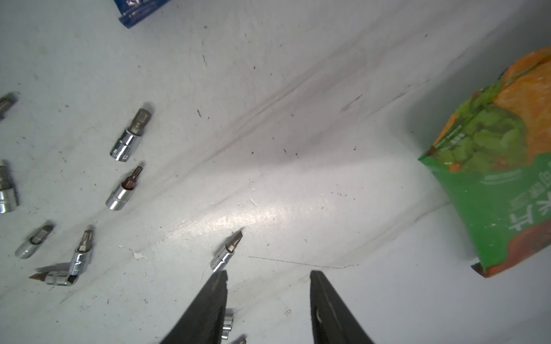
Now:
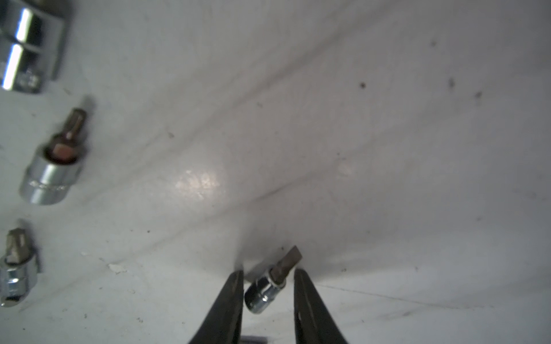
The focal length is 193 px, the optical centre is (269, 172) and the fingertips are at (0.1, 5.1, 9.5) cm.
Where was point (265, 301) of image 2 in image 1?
[223, 263]
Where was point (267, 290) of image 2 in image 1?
[225, 257]
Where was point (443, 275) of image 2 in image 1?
[321, 243]
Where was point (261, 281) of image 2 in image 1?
[221, 252]
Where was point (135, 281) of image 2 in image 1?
[148, 265]
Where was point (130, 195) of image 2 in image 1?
[154, 206]
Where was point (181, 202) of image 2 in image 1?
[179, 208]
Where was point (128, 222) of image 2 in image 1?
[150, 222]
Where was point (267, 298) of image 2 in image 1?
[224, 261]
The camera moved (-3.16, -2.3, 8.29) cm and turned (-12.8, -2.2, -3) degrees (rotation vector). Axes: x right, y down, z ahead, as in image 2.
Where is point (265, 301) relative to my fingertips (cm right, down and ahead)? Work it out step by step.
Match in image 1: (223, 263)
Lens distortion: small
With the camera's turn undone = (223, 263) rotated by (12.8, 2.2, 3) degrees = (231, 212)
Disparity in y = 212 - 301 = -89 px
Pixels from centre = 212 - 172 = 40 px
Depth = (focal length · move down - pixels from centre · move ahead) / disparity = (193 · (-2.3) - 40 · 8.29) / (-89) = (-443.9 - 331.6) / (-89) = -775.5 / (-89) = 8.7 cm
Right of the camera ≈ -0.2 cm
Down from the camera ≈ 5.5 cm
Offset = (right, down, depth) - fingertips = (-0.2, 5.5, 8.7) - (0.1, 5.1, 9.5) = (-0.3, 0.4, -0.8) cm
Between the fingers? yes
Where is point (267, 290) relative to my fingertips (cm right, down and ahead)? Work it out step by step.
Match in image 1: (225, 257)
Lens distortion: small
With the camera's turn undone = (225, 257) rotated by (12.8, 2.2, 3) degrees = (232, 207)
Disparity in y = 207 - 290 = -83 px
Pixels from centre = 207 - 172 = 35 px
Depth = (focal length · move down - pixels from centre · move ahead) / disparity = (193 · (-2.3) - 35 · 8.29) / (-83) = (-443.9 - 290.15) / (-83) = -734.05 / (-83) = 8.8 cm
Right of the camera ≈ -0.1 cm
Down from the camera ≈ 5.1 cm
Offset = (right, down, depth) - fingertips = (-0.1, 5.1, 8.8) - (0.1, 5.1, 9.5) = (-0.2, 0.0, -0.7) cm
Between the fingers? yes
